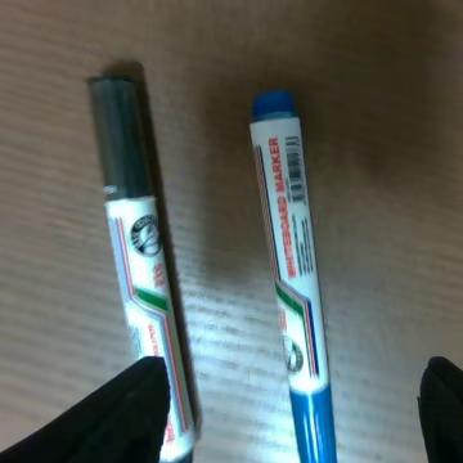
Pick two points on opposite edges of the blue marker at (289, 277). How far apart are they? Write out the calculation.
Physical span ≈ 1.5 cm
Edges: (274, 280), (318, 274)
Apparent span = √((318 - 274)² + (280 - 274)²) = 44 px
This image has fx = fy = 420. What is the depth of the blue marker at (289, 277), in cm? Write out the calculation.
Distance from the camera = focal length · physical span / apparent span = 420 · 1.5 / 44 = 14.3 cm
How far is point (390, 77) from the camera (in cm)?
14.1
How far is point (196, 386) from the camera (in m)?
0.159
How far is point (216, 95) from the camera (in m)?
0.140
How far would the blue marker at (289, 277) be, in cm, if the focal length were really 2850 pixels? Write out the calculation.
Distance from the camera = focal length · physical span / apparent span = 2850 · 1.5 / 44 = 97.2 cm
